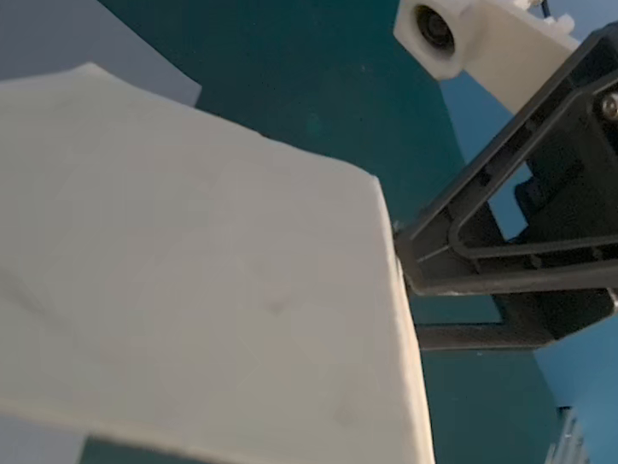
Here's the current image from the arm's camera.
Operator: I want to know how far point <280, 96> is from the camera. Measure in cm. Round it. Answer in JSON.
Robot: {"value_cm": 38}
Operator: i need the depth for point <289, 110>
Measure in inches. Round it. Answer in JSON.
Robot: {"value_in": 15}
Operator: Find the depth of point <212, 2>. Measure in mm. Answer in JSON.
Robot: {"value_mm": 354}
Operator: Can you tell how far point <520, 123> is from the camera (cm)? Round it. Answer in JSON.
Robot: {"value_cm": 14}
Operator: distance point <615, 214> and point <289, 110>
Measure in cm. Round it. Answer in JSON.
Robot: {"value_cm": 27}
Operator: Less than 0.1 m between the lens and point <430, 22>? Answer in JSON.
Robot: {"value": false}
